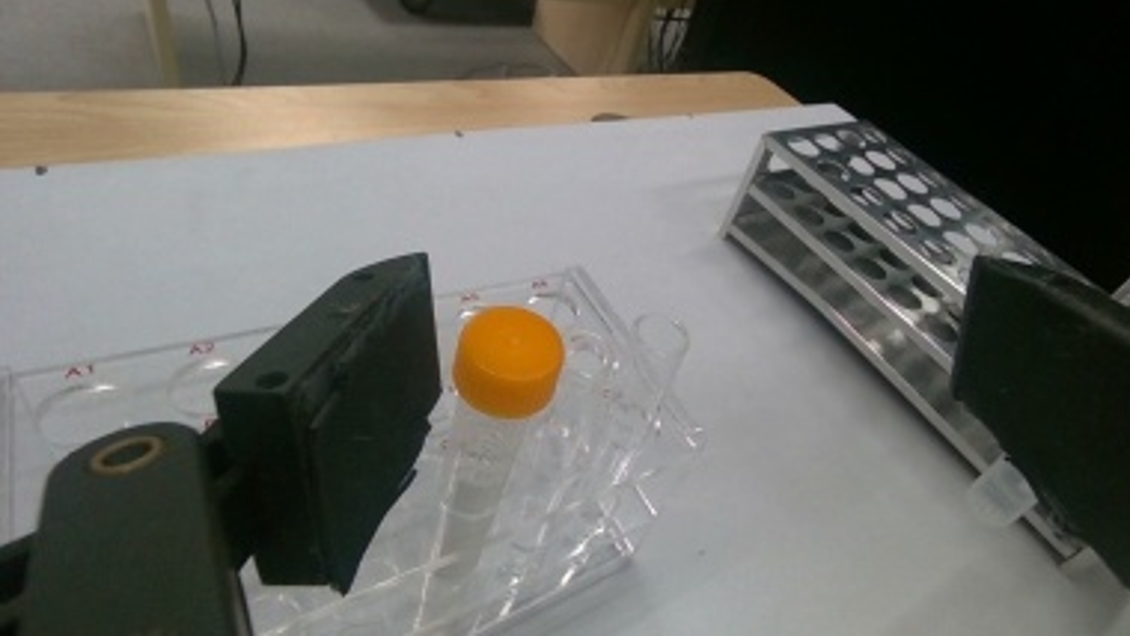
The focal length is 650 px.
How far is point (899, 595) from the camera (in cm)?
24.9
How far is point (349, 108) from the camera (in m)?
0.427
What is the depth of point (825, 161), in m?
0.353
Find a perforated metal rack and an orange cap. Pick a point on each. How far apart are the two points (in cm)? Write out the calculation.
Perforated metal rack: at (899, 212), depth ~ 33.2 cm
Orange cap: at (509, 352), depth ~ 12.5 cm
Difference in the image plane ~ 16.9 cm
Depth difference = 33.2 - 12.5 = 20.7 cm
Straight-line distance = sqrt(difference in the image plane**2 + depth difference**2) = sqrt(16.9**2 + 20.7**2) = 26.7 cm
